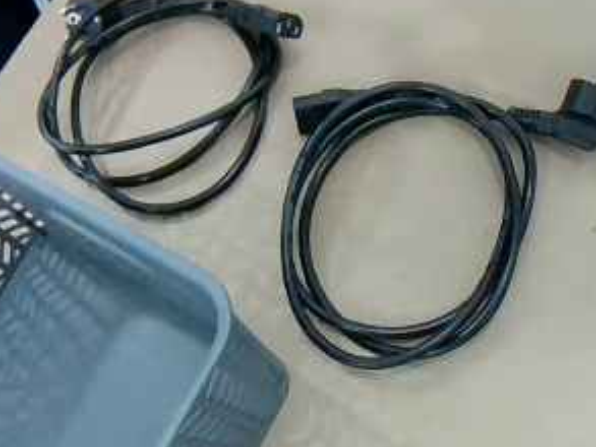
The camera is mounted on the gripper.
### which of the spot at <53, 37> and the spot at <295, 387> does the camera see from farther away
the spot at <53, 37>

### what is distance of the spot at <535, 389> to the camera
360 mm

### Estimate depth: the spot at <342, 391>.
385 mm

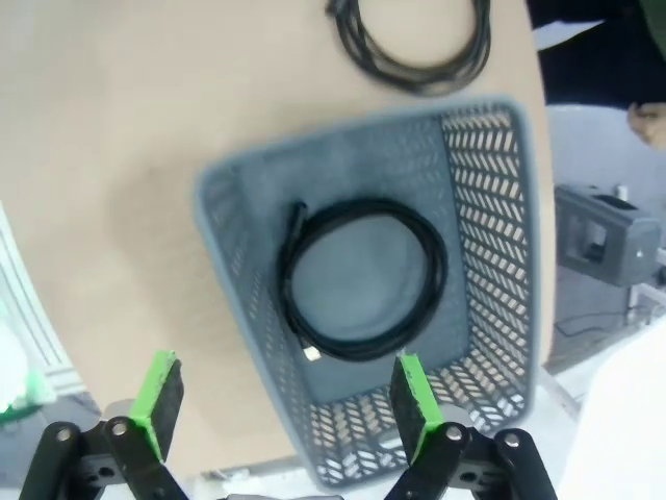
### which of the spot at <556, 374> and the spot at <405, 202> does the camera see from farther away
the spot at <556, 374>

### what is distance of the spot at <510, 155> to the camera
249 mm

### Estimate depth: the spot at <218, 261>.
219 mm

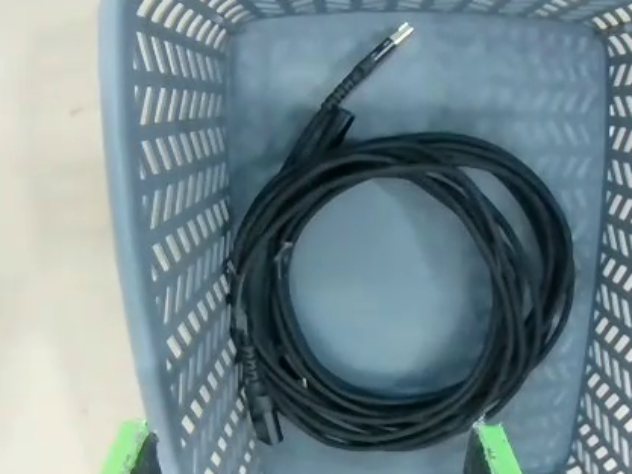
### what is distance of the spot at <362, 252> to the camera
291 mm

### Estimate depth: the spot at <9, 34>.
279 mm

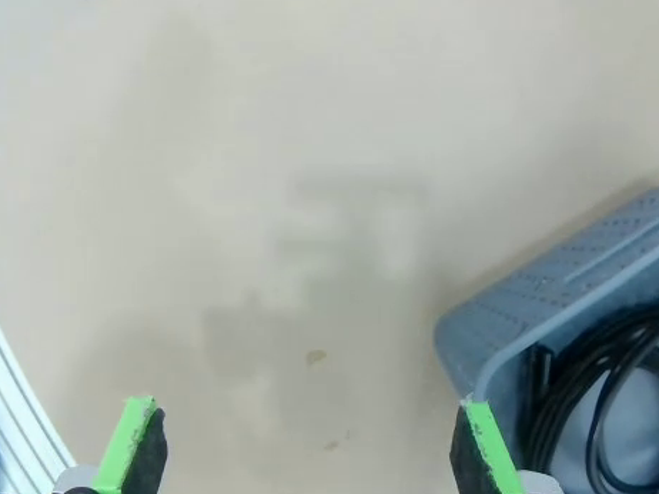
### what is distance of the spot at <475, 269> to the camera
309 mm

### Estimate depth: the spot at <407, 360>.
311 mm

